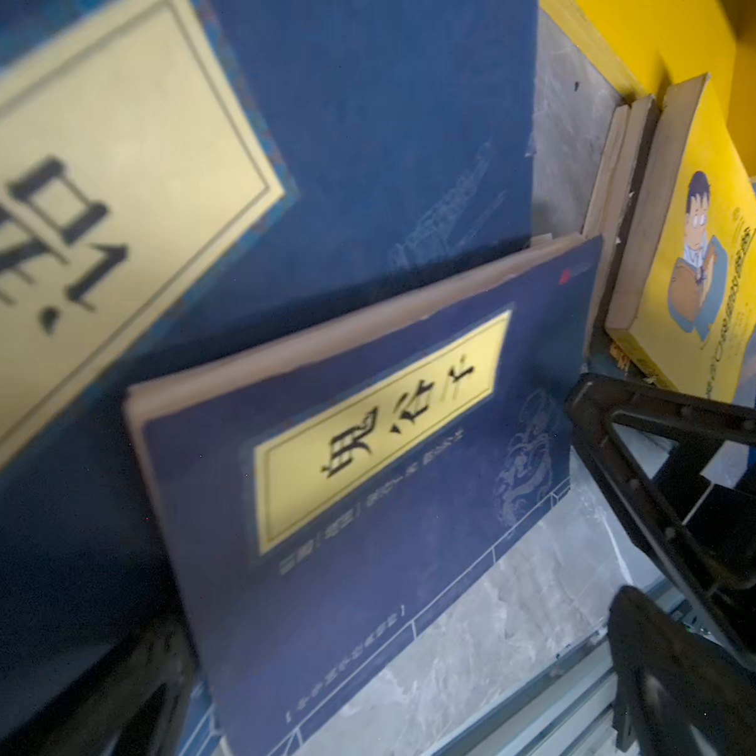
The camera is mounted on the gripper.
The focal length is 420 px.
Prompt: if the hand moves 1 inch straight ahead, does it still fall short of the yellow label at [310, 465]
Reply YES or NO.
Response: NO

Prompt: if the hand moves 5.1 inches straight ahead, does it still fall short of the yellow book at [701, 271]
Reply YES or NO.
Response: YES

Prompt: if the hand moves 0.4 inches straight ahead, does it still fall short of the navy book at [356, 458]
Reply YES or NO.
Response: YES

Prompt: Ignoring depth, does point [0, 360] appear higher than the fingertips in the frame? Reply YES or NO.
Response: YES

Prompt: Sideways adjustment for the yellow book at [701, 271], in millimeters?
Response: 193 right

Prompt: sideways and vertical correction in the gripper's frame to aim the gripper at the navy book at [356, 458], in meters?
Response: 0.011 left, then 0.023 up

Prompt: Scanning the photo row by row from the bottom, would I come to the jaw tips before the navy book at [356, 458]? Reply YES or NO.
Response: YES

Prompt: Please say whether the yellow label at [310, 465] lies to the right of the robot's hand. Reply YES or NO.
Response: NO

